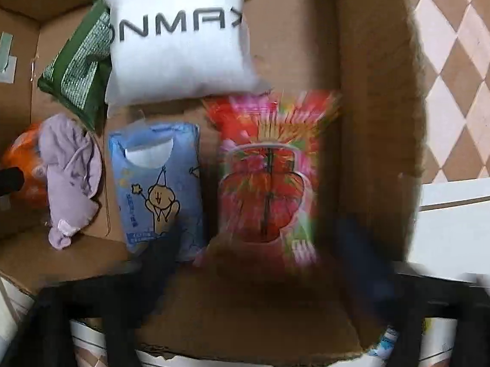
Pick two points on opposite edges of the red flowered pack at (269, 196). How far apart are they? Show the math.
Real span ≈ 11.9 cm
Edges: (269, 273), (271, 93)
Span in the image = √((271 - 269)² + (273 - 93)²) = 180 px
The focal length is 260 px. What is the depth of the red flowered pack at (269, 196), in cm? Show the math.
Depth = focal length × real span / span in the image = 260 × 11.9 / 180 = 17.2 cm
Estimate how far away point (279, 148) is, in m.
0.16
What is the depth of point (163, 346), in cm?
9.1
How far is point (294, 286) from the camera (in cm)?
14.8
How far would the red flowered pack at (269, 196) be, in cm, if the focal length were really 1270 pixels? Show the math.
Depth = focal length × real span / span in the image = 1270 × 11.9 / 180 = 84.0 cm
